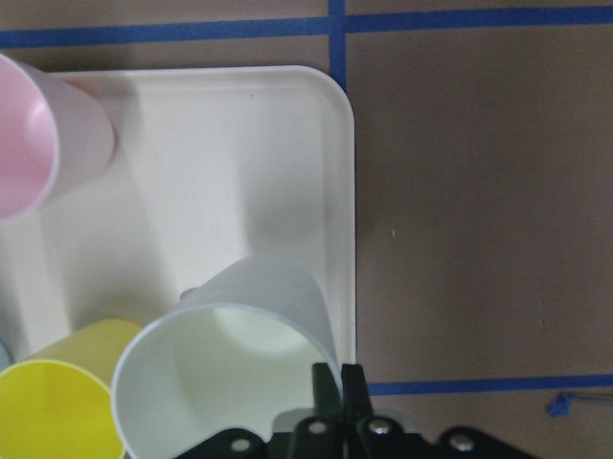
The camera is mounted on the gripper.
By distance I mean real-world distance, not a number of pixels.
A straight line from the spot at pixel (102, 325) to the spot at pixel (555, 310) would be 29.9 cm long.
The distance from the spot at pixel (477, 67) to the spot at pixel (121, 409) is 25.8 cm.
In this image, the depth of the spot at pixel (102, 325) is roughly 27.8 cm.
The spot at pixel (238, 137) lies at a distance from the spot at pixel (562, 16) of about 20.6 cm.
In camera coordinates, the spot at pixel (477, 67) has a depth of 26.8 cm.
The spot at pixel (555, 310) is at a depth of 30.3 cm.
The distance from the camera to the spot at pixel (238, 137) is 27.5 cm.
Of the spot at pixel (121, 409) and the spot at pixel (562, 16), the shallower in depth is the spot at pixel (121, 409).
